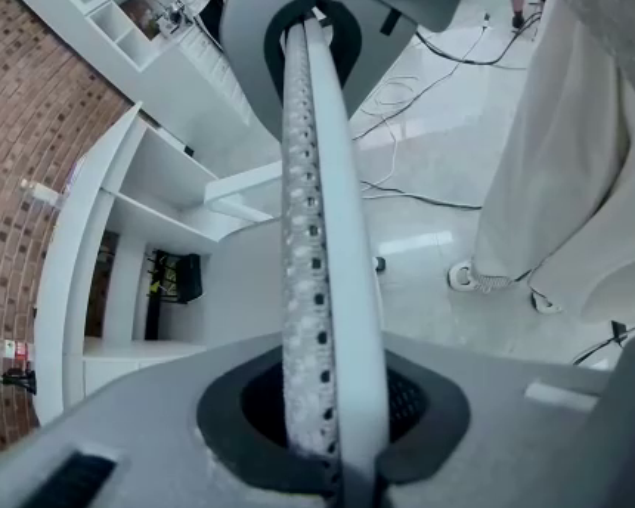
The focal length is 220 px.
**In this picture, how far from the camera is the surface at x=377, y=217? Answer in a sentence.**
The camera sees the surface at x=377, y=217 at a depth of 92.2 centimetres.

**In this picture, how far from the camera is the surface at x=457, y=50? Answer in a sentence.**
The camera sees the surface at x=457, y=50 at a depth of 94.4 centimetres.

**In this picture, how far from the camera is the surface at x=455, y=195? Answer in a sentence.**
The camera sees the surface at x=455, y=195 at a depth of 81.4 centimetres.

